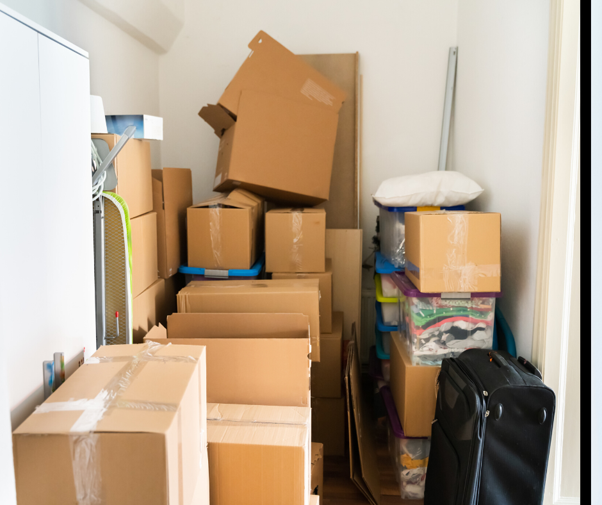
- the purple plastic lid at (x=416, y=293) distance from lens: 2.84 metres.
- farther one between the point at (x=533, y=138) and the point at (x=150, y=0): The point at (x=150, y=0).
- est. distance the flattened cardboard panel at (x=344, y=140) to the white pillow at (x=427, y=190): 0.89 metres.
- measured depth of the flattened cardboard panel at (x=344, y=140): 3.89 metres.
- depth at the clear plastic storage bin at (x=406, y=454): 2.99 metres.
- more distant of the white pillow / the point at (x=310, y=53): The point at (x=310, y=53).
